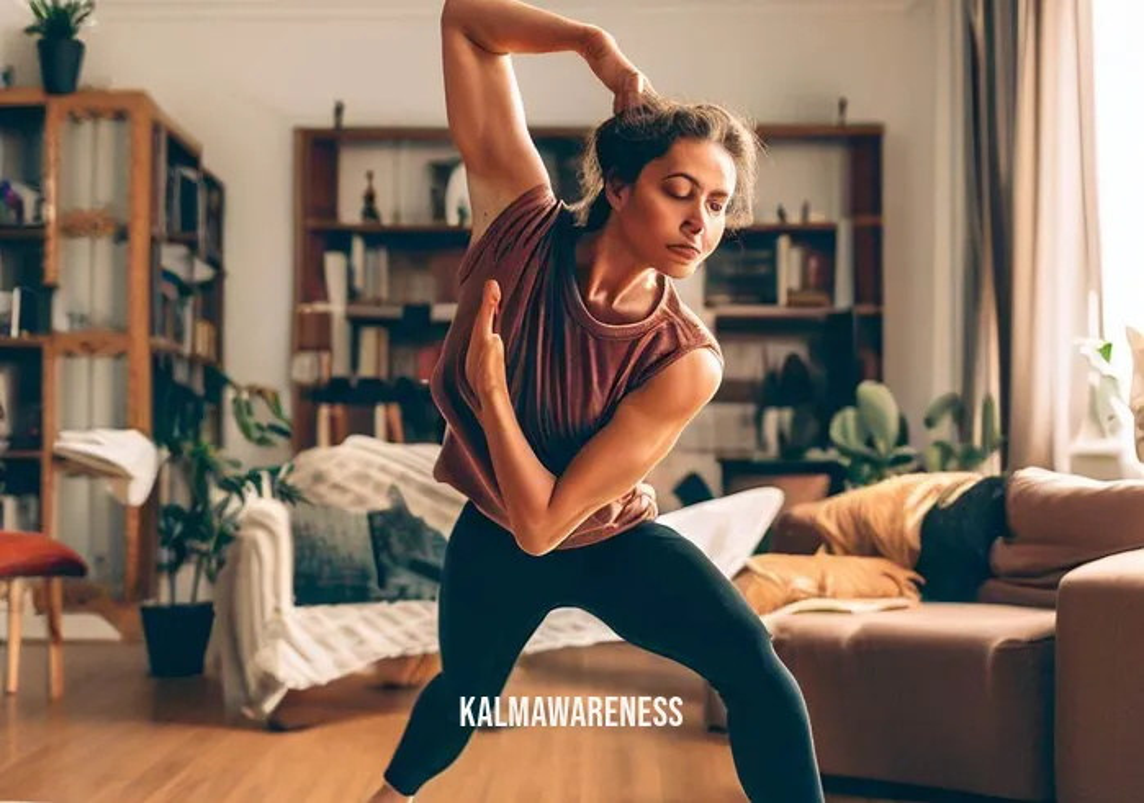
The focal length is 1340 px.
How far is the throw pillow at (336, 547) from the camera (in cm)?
396.9
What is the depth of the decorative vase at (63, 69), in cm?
547.3
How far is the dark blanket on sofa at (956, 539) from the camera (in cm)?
362.0
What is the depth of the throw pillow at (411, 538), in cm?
411.3
